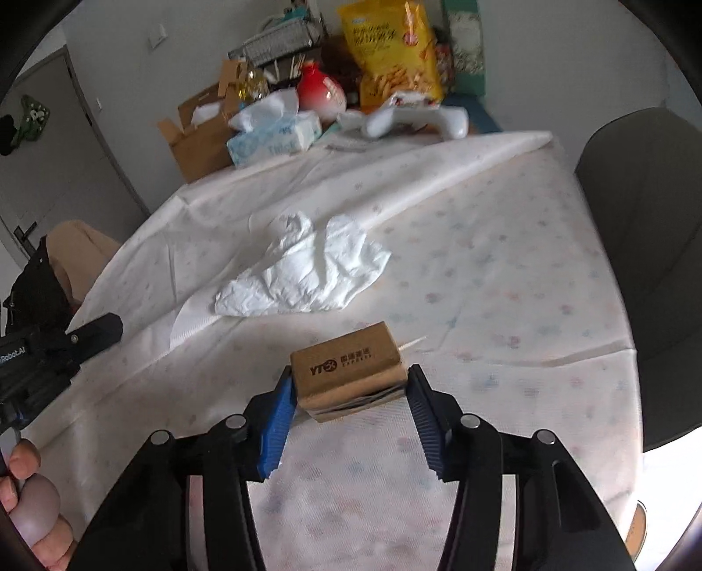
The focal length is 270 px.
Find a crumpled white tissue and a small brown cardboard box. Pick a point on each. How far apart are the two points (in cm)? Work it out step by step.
Crumpled white tissue: at (307, 268), depth ≈ 16.3 cm
Small brown cardboard box: at (349, 371), depth ≈ 10.7 cm
Gap across the image ≈ 5.5 cm
Depth gap = 16.3 − 10.7 = 5.6 cm
Total distance = √(gap across the image² + depth gap²) = √(5.5² + 5.6²) = 7.8 cm
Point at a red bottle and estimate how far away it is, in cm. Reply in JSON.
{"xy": [320, 95], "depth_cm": 39.3}
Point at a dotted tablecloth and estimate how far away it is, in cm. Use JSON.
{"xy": [505, 264], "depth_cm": 16.1}
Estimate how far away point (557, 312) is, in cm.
13.0
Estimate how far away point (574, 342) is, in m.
0.115
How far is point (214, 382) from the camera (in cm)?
15.5
